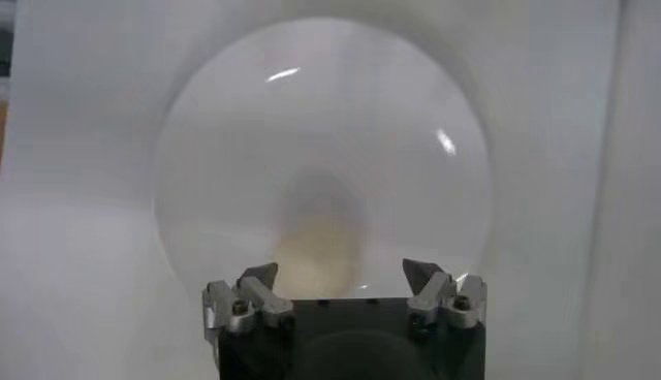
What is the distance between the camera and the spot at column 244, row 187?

Approx. 0.323 m

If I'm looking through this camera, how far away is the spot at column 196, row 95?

Approx. 0.300 m

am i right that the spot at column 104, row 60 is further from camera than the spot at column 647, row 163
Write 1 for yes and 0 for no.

0

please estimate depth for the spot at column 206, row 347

Approx. 0.325 m

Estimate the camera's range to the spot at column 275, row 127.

Approx. 0.324 m

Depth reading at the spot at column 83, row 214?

Approx. 0.313 m

